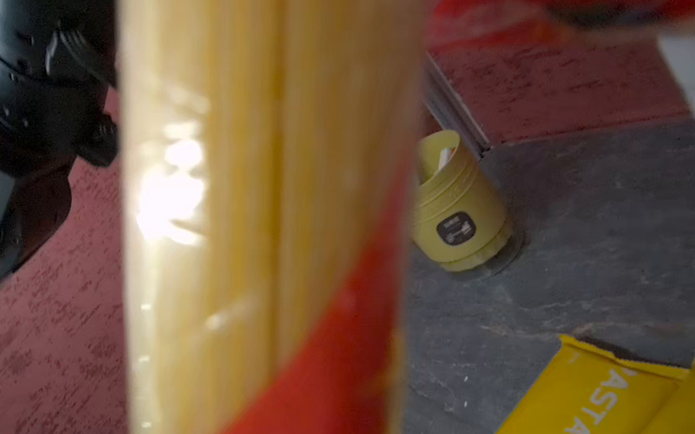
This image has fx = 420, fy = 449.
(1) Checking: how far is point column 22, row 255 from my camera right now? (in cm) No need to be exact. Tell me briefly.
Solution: Point column 22, row 255 is at a depth of 18 cm.
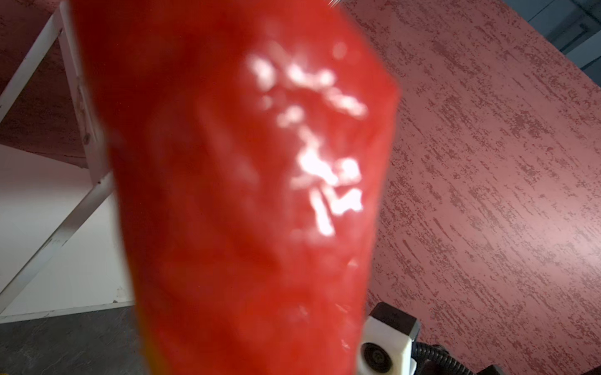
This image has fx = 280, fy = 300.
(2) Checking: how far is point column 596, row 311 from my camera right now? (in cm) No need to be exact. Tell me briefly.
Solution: Point column 596, row 311 is at a depth of 68 cm.
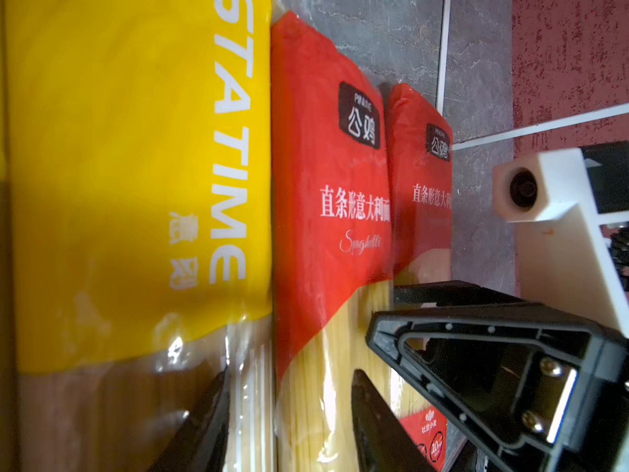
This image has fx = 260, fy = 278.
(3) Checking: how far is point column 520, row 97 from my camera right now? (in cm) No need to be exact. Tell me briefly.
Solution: Point column 520, row 97 is at a depth of 55 cm.
